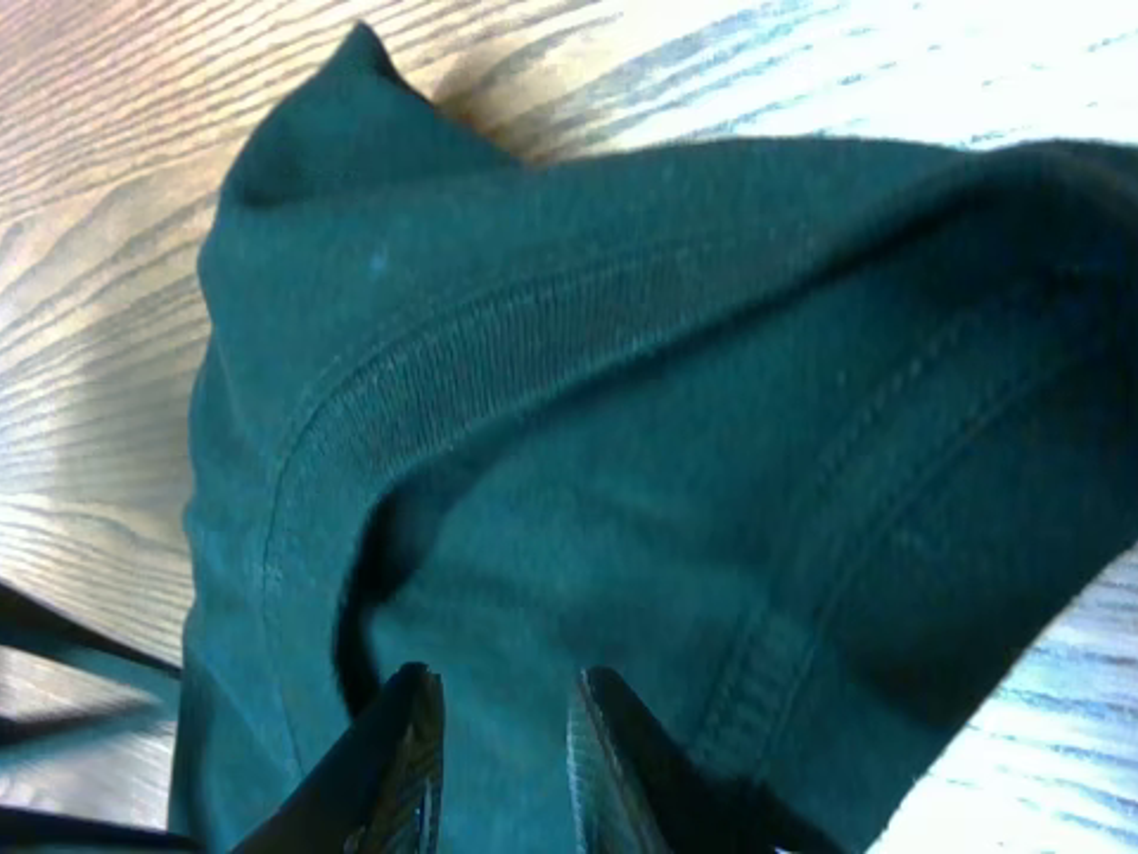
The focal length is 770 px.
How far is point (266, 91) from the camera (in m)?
0.219
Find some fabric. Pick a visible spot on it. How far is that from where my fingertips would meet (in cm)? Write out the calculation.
Where the fingertips would meet: at (501, 706), depth: about 9.5 cm
Fabric: at (707, 416), depth: about 14.6 cm
Ahead = object depth - fingertip depth = 14.6 - 9.5 = 5.1 cm
Right of the fingertips: about 3.9 cm
Down from the fingertips: about -3.6 cm
Total distance = sqrt(ahead^2 + right^2 + down^2) = sqrt(5.1^2 + 3.9^2 + (-3.6)^2) = 7.4 cm
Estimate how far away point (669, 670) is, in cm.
15.5
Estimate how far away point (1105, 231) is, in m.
0.113
